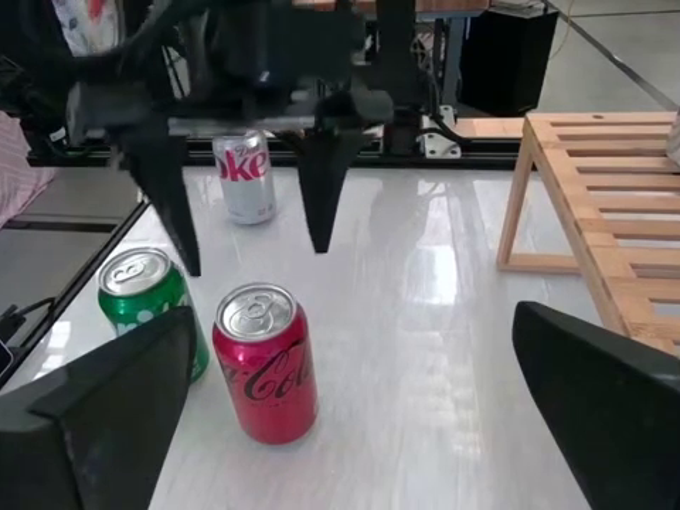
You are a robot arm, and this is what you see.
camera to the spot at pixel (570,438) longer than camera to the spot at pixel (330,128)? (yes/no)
No.

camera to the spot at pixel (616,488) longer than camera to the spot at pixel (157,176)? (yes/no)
No.

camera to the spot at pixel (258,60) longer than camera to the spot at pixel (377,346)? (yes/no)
No.

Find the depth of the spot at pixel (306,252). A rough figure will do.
56 centimetres.

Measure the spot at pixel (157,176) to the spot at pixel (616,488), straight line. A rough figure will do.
21 centimetres.

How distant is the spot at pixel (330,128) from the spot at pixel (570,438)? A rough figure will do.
22 centimetres.

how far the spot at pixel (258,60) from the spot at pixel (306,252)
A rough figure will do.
37 centimetres.

